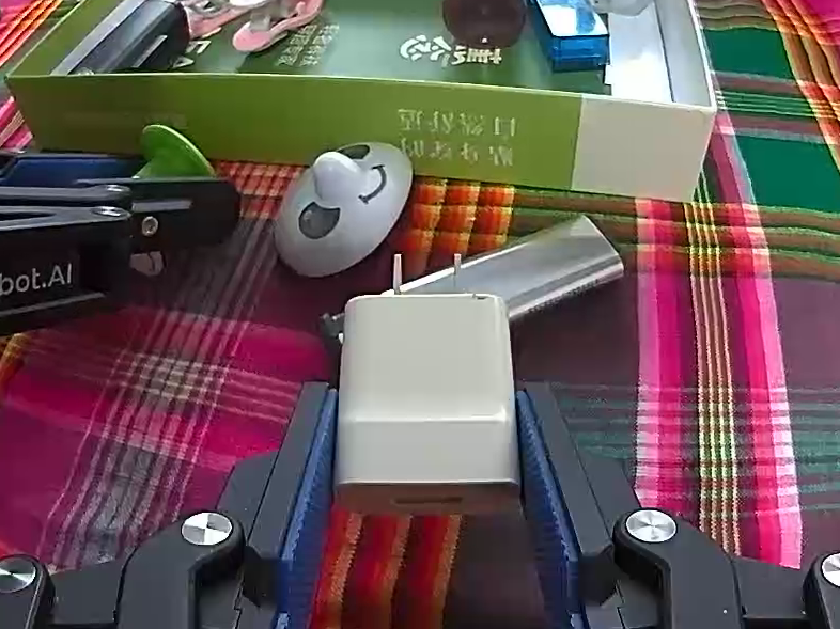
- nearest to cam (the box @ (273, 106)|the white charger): white charger
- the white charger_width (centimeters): 3.1
